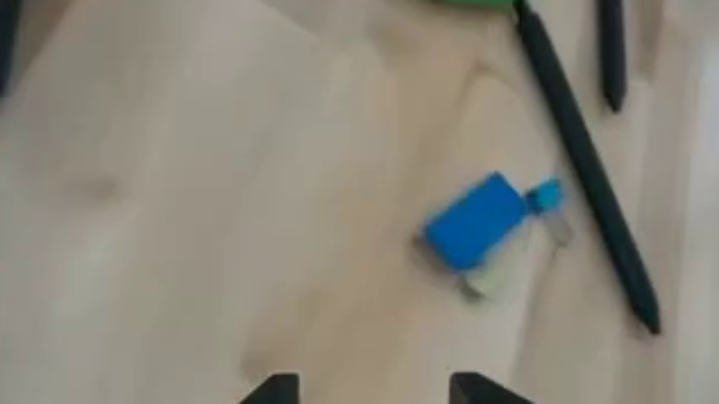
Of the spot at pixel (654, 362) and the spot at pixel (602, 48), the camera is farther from the spot at pixel (602, 48).
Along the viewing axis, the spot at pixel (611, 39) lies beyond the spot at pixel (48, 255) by 5.9 inches.
